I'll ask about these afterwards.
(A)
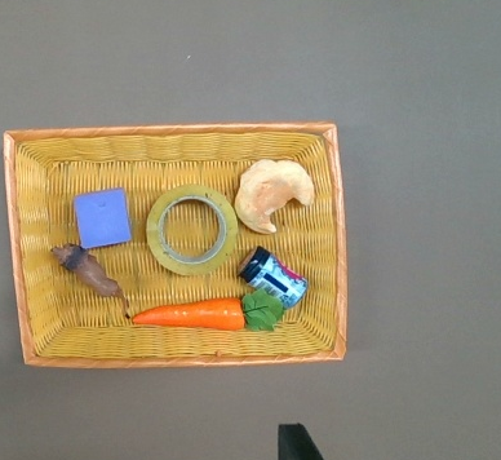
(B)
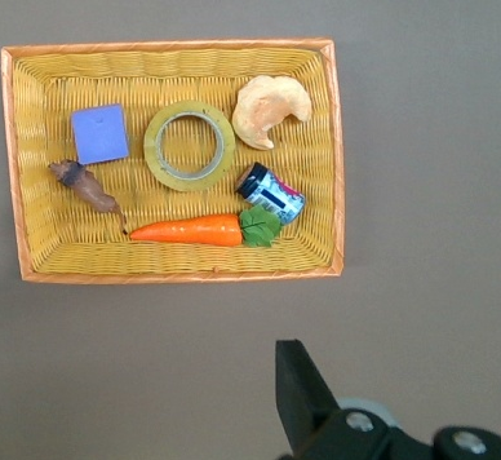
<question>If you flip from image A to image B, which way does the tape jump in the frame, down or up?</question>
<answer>up</answer>
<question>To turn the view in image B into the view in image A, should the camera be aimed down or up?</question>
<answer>up</answer>
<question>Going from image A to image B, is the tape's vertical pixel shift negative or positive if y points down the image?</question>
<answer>negative</answer>
